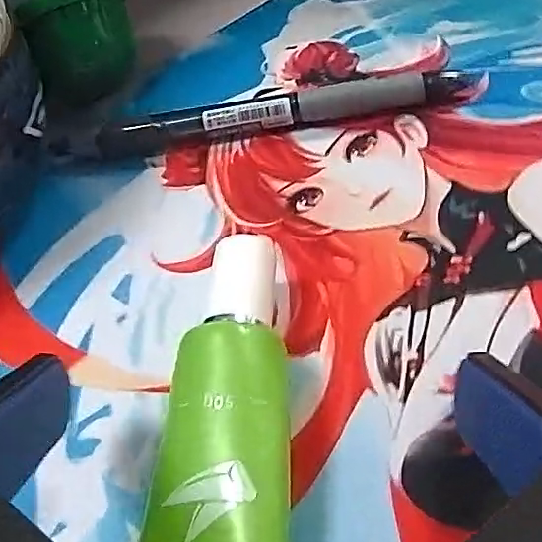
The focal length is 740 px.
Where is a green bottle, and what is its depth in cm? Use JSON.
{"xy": [221, 475], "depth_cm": 13.8}
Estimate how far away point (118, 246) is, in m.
0.214
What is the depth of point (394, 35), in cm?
25.7
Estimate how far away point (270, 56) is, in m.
0.264
